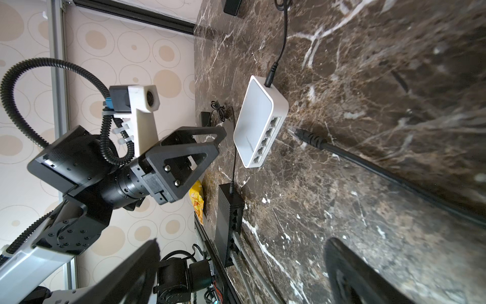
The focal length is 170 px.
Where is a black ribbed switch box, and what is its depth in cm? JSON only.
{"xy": [230, 202], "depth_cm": 29.8}
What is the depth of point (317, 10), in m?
0.15
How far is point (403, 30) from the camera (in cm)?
10.2
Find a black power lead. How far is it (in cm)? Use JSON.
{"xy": [269, 79], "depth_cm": 19.7}
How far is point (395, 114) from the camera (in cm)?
10.6
